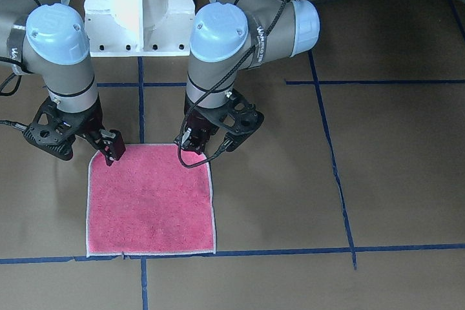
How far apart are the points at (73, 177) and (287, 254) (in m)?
0.441
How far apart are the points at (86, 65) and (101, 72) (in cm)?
39.9
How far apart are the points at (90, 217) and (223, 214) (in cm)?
25.8
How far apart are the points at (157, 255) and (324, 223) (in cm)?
33.5
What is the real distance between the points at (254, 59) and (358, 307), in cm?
48.3
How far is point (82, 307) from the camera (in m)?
0.789
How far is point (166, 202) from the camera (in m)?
0.879
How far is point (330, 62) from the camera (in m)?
1.050
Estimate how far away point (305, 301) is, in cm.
81.1
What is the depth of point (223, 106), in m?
0.723
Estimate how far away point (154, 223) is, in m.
0.859
